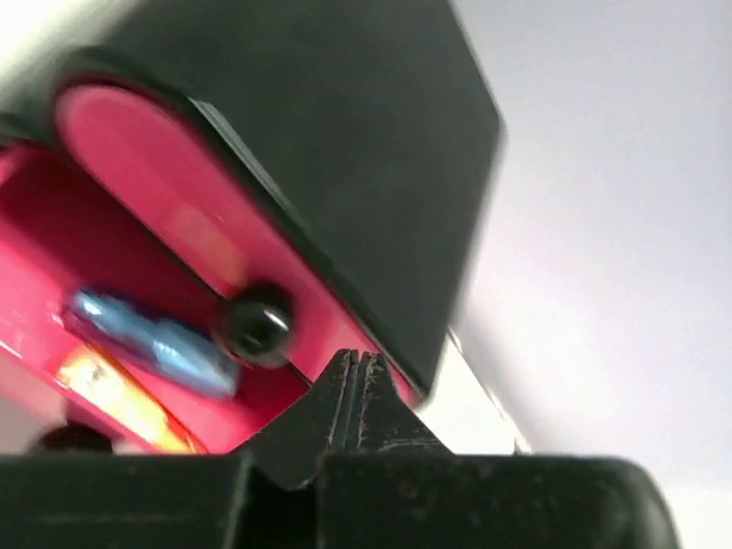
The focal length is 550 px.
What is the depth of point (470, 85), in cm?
29.8
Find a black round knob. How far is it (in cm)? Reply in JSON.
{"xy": [256, 324], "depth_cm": 19.3}
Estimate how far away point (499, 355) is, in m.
0.72
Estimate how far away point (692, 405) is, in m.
0.67
